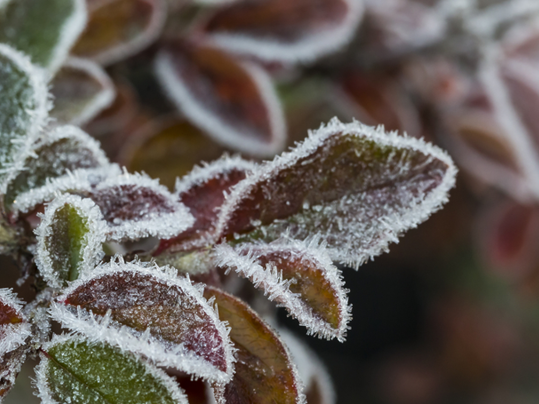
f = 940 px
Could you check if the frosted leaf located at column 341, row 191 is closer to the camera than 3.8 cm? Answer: no
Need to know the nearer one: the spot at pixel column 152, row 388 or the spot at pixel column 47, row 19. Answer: Between the spot at pixel column 152, row 388 and the spot at pixel column 47, row 19, the one more in the foreground is the spot at pixel column 152, row 388.
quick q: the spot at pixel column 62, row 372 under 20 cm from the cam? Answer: yes
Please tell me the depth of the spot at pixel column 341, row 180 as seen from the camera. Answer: From where the picture was taken, the spot at pixel column 341, row 180 is about 8.8 cm away.
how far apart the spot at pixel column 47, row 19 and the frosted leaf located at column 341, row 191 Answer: Between the spot at pixel column 47, row 19 and the frosted leaf located at column 341, row 191, the distance is 3.8 cm.
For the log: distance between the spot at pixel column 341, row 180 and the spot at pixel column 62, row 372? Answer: The 3D distance between the spot at pixel column 341, row 180 and the spot at pixel column 62, row 372 comes to 3.1 cm.
